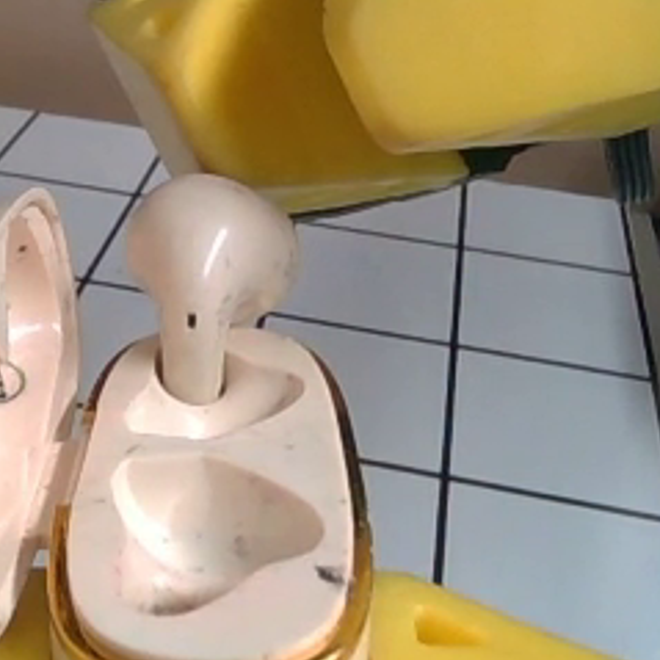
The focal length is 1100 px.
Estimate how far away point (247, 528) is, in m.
0.08
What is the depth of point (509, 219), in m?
0.68
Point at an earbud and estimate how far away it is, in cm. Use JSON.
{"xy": [208, 244], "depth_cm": 9.0}
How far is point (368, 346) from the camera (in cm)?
56.2
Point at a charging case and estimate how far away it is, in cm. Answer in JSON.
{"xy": [202, 531], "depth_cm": 8.0}
